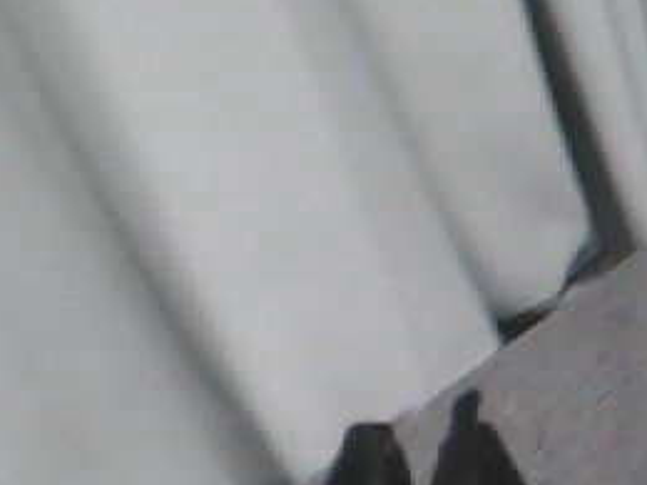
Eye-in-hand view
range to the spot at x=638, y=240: 67.0 centimeters
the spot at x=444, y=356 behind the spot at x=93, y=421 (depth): 8.6 centimeters
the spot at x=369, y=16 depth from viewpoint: 54.1 centimeters
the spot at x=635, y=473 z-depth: 51.3 centimeters
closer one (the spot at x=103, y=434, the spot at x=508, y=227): The spot at x=103, y=434
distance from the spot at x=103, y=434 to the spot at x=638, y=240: 31.9 centimeters
